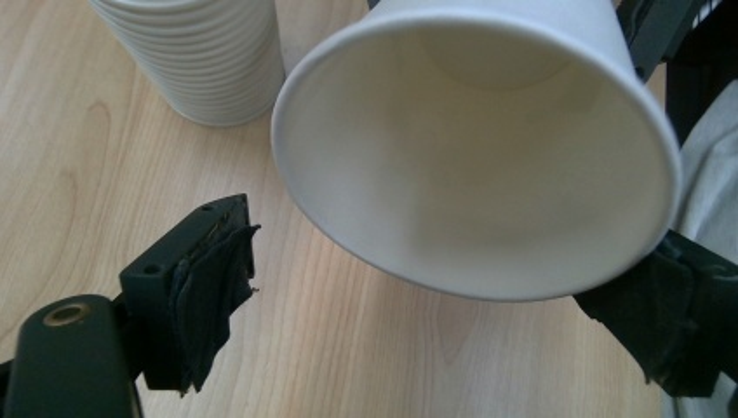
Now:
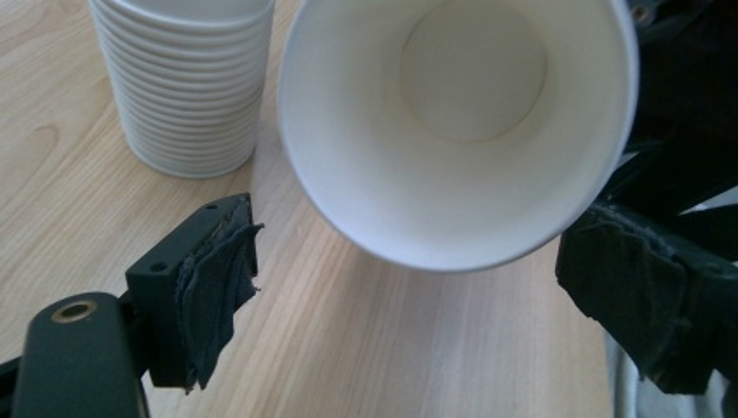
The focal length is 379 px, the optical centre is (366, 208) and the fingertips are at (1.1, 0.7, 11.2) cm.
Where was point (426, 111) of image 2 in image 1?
[450, 62]
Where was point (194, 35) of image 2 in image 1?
[192, 10]
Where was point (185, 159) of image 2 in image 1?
[223, 112]
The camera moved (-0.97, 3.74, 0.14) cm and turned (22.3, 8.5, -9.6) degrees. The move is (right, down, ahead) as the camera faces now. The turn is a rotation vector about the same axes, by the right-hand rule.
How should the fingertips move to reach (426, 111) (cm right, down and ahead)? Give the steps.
Same point in image 1: (450, 62)
Lens distortion: small
Corrected for the turn = (450, 62) rotated by (-22.3, -8.5, 9.6) degrees = (398, 227)
Parallax in y = 227 - 111 = 116 px
Pixels from centre = 227 - 208 = 19 px
Depth = (focal length * move down - pixels from centre * move ahead) / parallax = (379 * 3.74 - 19 * 0.14) / 116 = (1417.46 - 2.66) / 116 = 1414.8 / 116 = 12.2 cm
Right of the camera = (x - centre x) * depth / focal length = (426 - 366) * 12.2 / 379 = 1.9 cm
Down from the camera = (y - centre y) * depth / focal length = (111 - 208) * 12.2 / 379 = -3.1 cm
From the fingertips = (right, down, depth) - fingertips = (1.9, -3.1, 12.2) - (1.1, 0.7, 11.2) = (0.8, -3.8, 1.0) cm
Between the fingers? no
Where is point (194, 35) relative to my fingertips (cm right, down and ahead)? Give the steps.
Same point in image 1: (192, 10)
Lens distortion: small
Corrected for the turn = (192, 10) rotated by (-22.3, -8.5, 9.6) degrees = (169, 137)
Parallax in y = 137 - 35 = 102 px
Pixels from centre = 137 - 208 = -71 px
Depth = (focal length * move down - pixels from centre * move ahead) / parallax = (379 * 3.74 - (-71) * 0.14) / 102 = (1417.46 - (-9.94)) / 102 = 1427.4 / 102 = 14.0 cm
Right of the camera = (x - centre x) * depth / focal length = (194 - 366) * 14.0 / 379 = -6.4 cm
Down from the camera = (y - centre y) * depth / focal length = (35 - 208) * 14.0 / 379 = -6.4 cm
From the fingertips = (right, down, depth) - fingertips = (-6.4, -6.4, 14.0) - (1.1, 0.7, 11.2) = (-7.5, -7.1, 2.8) cm
Between the fingers? no
